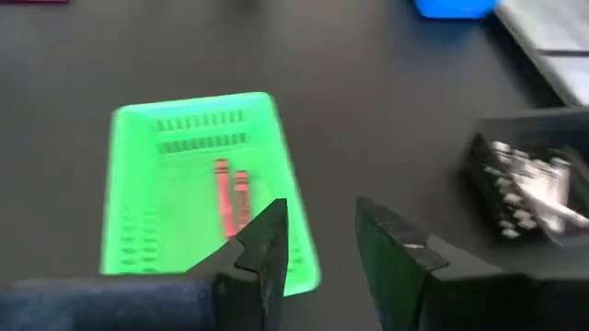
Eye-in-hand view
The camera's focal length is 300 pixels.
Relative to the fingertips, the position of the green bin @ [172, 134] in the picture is higher.
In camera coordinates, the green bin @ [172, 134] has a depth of 24.0 centimeters.
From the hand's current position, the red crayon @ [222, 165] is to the left.
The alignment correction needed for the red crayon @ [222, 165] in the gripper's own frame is 7.2 centimeters to the left and 3.3 centimeters down.
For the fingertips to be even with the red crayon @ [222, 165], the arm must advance 14.2 centimeters.
